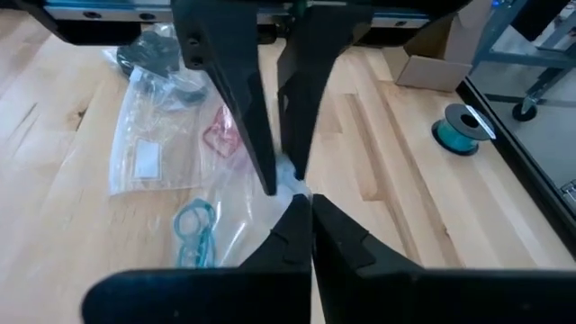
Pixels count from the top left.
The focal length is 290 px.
how far away is the teal roll seen at [461, 129] from the camera in this shot
In inches, please.
=> about 14.7 inches
How far does the teal roll seen at [461, 129] sit to either side of the jaws? In inches, please.
=> right: 8.4 inches
